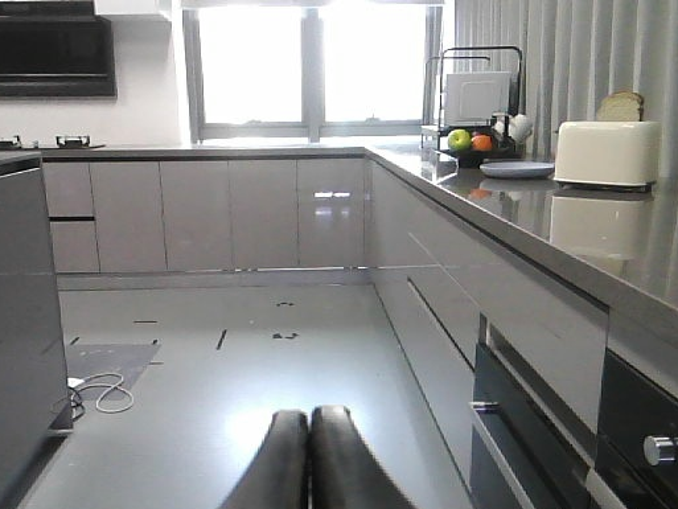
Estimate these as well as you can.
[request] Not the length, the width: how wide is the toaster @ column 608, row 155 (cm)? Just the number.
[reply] 15.0
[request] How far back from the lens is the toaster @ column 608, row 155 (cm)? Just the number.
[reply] 151.5
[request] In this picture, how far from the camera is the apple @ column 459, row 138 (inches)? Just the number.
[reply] 87.5
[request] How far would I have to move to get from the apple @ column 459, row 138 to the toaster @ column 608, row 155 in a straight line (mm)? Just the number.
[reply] 756
